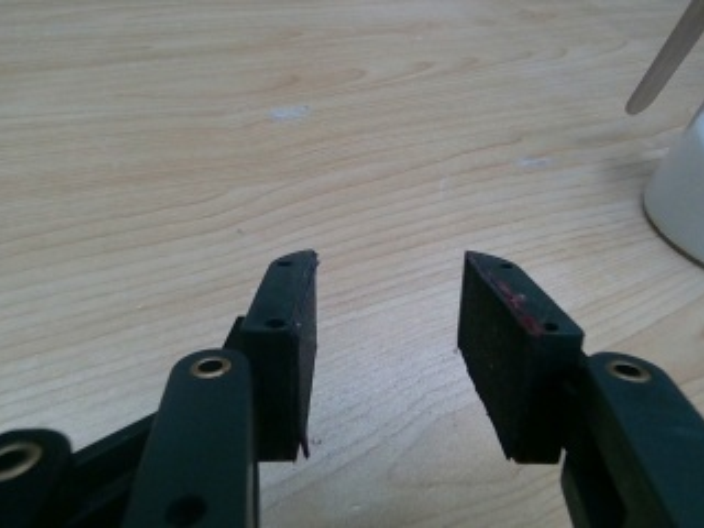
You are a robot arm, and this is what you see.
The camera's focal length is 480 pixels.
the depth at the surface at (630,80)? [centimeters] 32.7 cm
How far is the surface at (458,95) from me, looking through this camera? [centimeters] 28.4 cm
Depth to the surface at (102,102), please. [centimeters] 23.9 cm
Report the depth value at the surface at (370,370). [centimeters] 14.8 cm
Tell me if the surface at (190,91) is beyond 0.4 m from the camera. no
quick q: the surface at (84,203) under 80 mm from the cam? no
